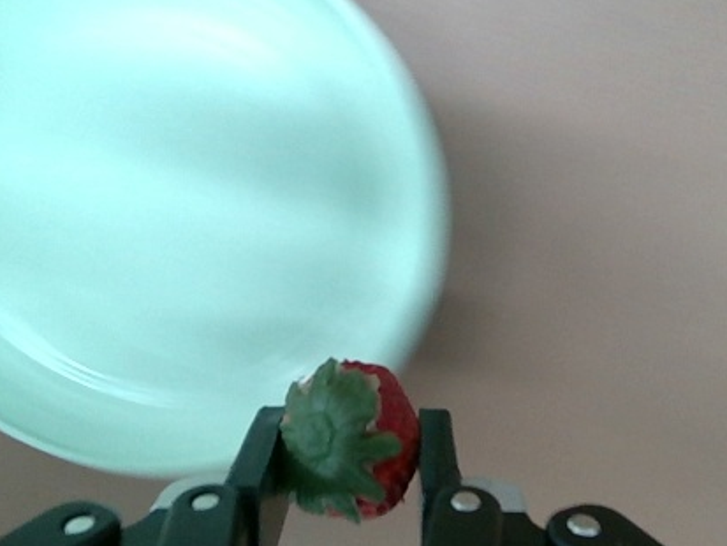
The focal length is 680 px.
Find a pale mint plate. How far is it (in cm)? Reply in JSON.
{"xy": [136, 169], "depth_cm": 24.1}
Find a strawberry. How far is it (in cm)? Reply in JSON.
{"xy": [347, 428], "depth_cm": 13.8}
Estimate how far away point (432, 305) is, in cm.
26.3
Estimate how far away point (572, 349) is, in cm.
26.9
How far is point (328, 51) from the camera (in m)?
0.227
